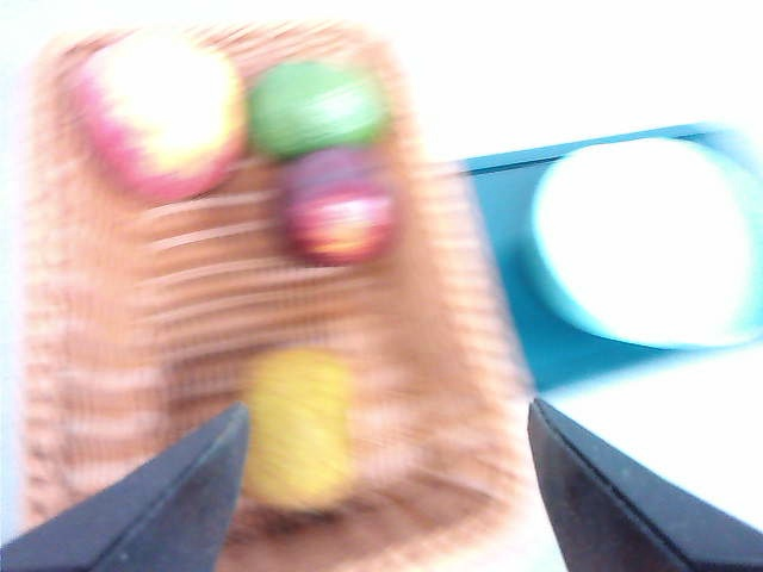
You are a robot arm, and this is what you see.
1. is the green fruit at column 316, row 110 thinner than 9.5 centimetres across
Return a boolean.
true
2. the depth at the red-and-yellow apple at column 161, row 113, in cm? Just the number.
24.9
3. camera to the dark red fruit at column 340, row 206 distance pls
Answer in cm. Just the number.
25.7
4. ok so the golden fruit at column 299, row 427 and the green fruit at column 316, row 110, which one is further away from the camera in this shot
green fruit
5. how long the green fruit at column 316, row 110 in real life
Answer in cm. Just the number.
7.0
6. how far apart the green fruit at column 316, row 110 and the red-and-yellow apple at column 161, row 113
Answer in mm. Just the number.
74
